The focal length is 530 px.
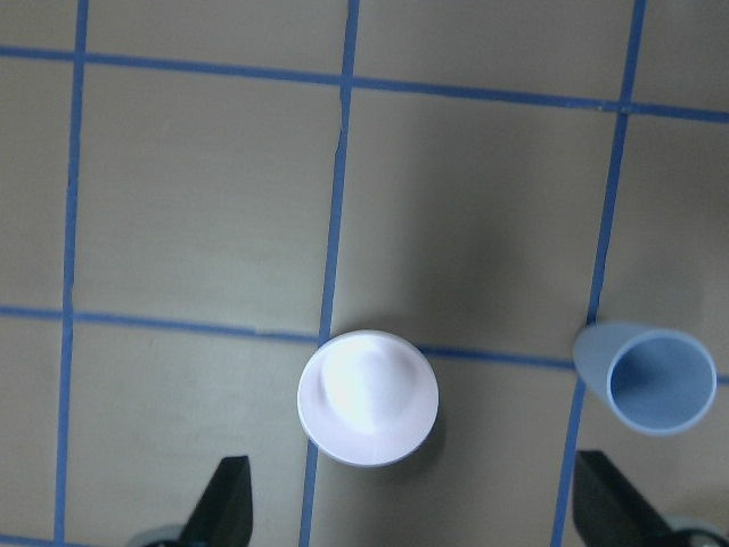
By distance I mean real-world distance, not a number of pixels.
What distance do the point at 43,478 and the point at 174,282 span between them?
246 millimetres

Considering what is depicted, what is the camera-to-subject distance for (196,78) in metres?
0.47

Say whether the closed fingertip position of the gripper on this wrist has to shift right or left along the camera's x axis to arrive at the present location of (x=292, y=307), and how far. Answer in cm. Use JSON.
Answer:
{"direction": "left", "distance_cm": 8.5}

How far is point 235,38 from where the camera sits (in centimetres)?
46.6

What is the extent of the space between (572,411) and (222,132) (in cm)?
42.0

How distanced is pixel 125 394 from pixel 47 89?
0.960 feet

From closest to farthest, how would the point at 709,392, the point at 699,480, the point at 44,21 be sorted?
the point at 709,392 < the point at 44,21 < the point at 699,480

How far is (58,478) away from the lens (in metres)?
0.53

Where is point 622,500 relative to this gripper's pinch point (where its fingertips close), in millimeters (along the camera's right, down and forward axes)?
(45, -7, -42)

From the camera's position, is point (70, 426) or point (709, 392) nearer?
point (709, 392)

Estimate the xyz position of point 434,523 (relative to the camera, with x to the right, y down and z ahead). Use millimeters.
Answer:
(65, 250, 524)

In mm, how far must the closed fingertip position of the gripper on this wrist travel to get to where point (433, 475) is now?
387

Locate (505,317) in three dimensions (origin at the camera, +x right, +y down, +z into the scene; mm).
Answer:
(127, 42, 494)

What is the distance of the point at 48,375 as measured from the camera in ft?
1.68

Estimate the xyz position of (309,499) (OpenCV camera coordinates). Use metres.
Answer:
(-0.060, 0.225, 0.523)

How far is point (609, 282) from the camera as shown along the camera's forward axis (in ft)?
1.60

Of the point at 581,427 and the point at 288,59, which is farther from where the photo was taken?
the point at 581,427

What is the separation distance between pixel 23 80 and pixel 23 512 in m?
0.42

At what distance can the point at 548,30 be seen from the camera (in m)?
0.46

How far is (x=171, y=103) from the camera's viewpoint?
1.558 ft

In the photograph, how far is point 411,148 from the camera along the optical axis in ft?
1.56

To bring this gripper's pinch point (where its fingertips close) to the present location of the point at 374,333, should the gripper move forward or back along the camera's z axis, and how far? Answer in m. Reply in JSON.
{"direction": "forward", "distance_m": 0.334}

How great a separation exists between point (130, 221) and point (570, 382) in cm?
44.0

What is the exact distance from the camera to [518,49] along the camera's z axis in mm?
462

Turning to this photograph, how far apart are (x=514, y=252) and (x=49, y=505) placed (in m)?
0.53

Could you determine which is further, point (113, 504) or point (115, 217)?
point (113, 504)

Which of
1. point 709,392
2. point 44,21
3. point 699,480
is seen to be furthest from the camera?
point 699,480
